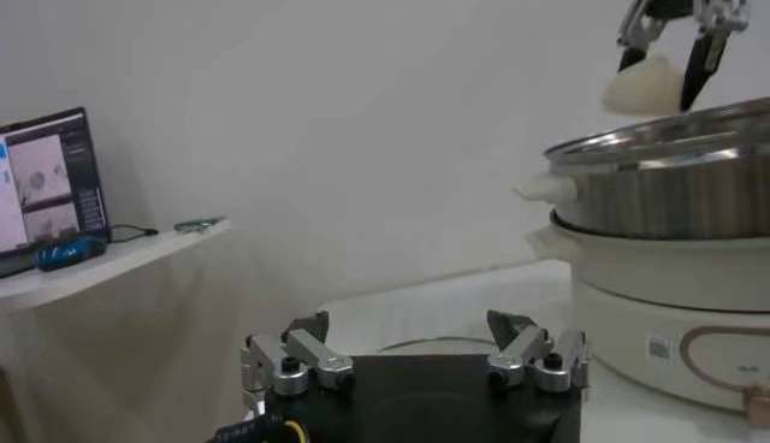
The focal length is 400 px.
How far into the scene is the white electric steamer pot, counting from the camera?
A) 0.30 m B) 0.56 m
A
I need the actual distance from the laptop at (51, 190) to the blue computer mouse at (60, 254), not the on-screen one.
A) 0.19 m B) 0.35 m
B
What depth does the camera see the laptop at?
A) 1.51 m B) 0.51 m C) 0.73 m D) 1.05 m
C
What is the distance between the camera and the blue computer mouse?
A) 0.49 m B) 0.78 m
A
